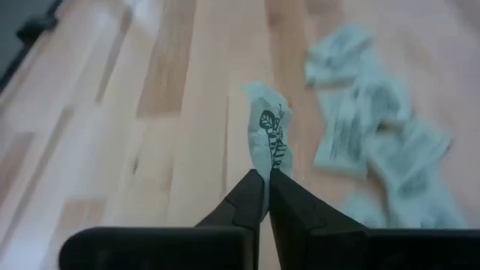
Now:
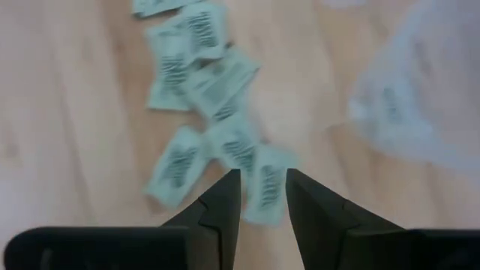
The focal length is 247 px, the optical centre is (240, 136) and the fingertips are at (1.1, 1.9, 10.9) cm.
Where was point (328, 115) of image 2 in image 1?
out of view
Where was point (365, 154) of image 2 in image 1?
out of view
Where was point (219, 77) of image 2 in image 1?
[404, 146]
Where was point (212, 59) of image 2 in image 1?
[392, 123]
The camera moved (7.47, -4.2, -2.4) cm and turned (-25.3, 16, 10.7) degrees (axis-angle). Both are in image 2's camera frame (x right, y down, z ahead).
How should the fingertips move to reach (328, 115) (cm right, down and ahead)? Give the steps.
Match in image 1: out of view, so can't triangulate
Depth by eye ≈ 20.8 cm
Right of the camera = (x - centre x) × depth / focal length = (328 - 240) × 20.8 / 247 = 7.4 cm
Down from the camera = (y - centre y) × depth / focal length = (115 - 136) × 20.8 / 247 = -1.8 cm
Offset = (right, down, depth) - fingertips = (7.4, -1.8, 20.8) - (1.1, 1.9, 10.9) = (6.3, -3.7, 9.9) cm
Would the fingertips close on that exact spot? no
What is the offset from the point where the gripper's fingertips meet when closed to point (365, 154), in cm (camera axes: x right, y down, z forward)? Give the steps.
Match in image 1: out of view, so can't triangulate
Depth by eye ≈ 20.6 cm
Right of the camera = (x - centre x) × depth / focal length = (365 - 240) × 20.6 / 247 = 10.4 cm
Down from the camera = (y - centre y) × depth / focal length = (154 - 136) × 20.6 / 247 = 1.5 cm
Offset = (right, down, depth) - fingertips = (10.4, 1.5, 20.6) - (1.1, 1.9, 10.9) = (9.3, -0.4, 9.7) cm
Would the fingertips close on that exact spot? no
